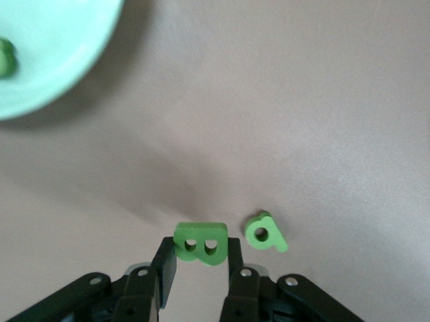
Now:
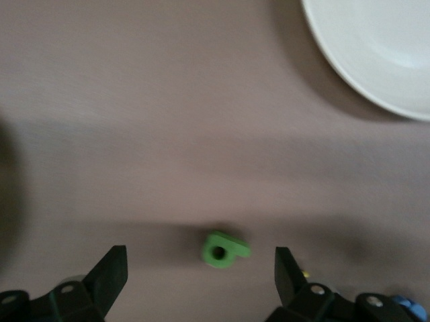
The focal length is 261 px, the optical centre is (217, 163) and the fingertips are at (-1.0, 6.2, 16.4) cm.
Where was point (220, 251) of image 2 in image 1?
[261, 233]
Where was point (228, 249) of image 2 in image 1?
[272, 234]
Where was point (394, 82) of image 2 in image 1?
out of view
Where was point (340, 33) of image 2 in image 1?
out of view
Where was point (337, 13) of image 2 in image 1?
out of view
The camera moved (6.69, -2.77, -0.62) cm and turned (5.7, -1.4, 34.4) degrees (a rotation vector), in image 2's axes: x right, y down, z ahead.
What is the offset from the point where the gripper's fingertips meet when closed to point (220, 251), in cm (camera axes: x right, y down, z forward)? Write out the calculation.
Same point in image 1: (261, 233)
Lens distortion: small
Without the rotation = (261, 233) rotated by (-5.7, 1.4, -34.4) degrees = (309, 220)
Shift in x = 309 - 220 = 89 px
Pixels from centre = 309 - 217 = 92 px
Depth = (focal length * move right - pixels from centre * move ahead) / shift = (261 * 6.69 - 92 * (-0.62)) / 89 = (1746.09 - (-57.04)) / 89 = 1803.13 / 89 = 20.3 cm
Right of the camera = (x - centre x) * depth / focal length = (220 - 217) * 20.3 / 261 = 0.2 cm
Down from the camera = (y - centre y) * depth / focal length = (251 - 163) * 20.3 / 261 = 6.8 cm
From the fingertips = (right, down, depth) - fingertips = (0.2, 6.8, 20.3) - (-1.0, 6.2, 16.4) = (1.2, 0.6, 3.9) cm
Between the fingers? no
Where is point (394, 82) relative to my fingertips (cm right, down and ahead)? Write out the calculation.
Same point in image 1: out of view, so can't triangulate
Depth by eye: about 18.1 cm
Right of the camera: about 12.4 cm
Down from the camera: about -5.7 cm
From the fingertips = (right, down, depth) - fingertips = (12.4, -5.7, 18.1) - (-1.0, 6.2, 16.4) = (13.4, -11.9, 1.7) cm
Between the fingers? no
